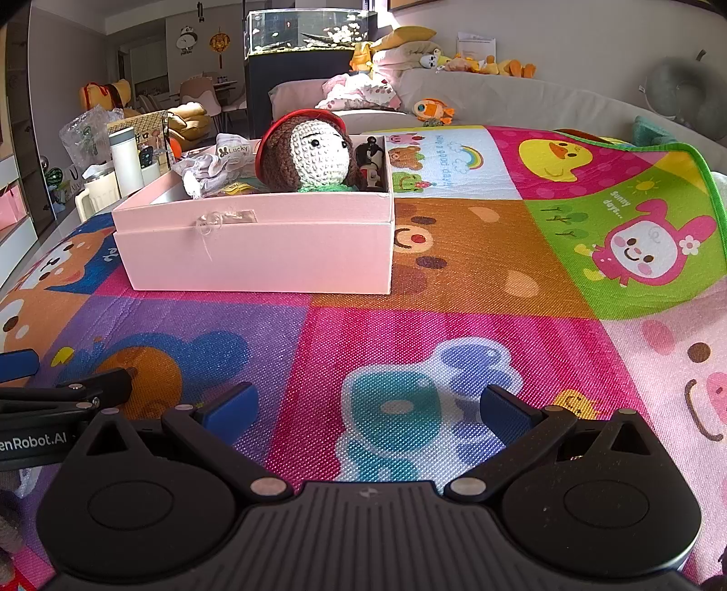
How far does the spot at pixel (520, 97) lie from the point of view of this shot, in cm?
98.3cm.

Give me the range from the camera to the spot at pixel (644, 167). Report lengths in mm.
286mm.

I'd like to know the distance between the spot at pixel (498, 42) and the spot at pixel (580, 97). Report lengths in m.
0.703m.

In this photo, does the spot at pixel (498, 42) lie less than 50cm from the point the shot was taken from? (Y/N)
N.

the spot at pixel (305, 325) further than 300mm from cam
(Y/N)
N.

